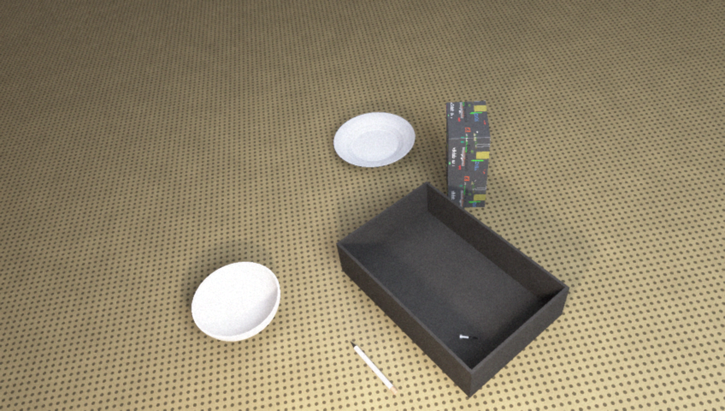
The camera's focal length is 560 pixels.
Operator: Along the viewing direction, how far away is the bowl at (x=236, y=301)?
Robot: Approx. 0.940 m
Operator: How far does the pen at (x=374, y=369) lie from the point of view of this shot?
Robot: Approx. 0.830 m
Operator: In this picture, how far from the camera is the box at (x=467, y=152)?
Robot: Approx. 0.929 m
Operator: Can you tell if point (x=409, y=292) is closer to the camera than the plate at (x=374, y=139)? Return a boolean.
Robot: True
Operator: What margin of depth does point (x=392, y=252) have over point (x=188, y=390)?
Robot: Approx. 0.129 m
Operator: How far does point (x=406, y=219) lie from the point of view of this shot?
Robot: Approx. 1.000 m
Operator: What distance separates the pen at (x=374, y=369) from point (x=406, y=219)?
Robot: Approx. 0.282 m
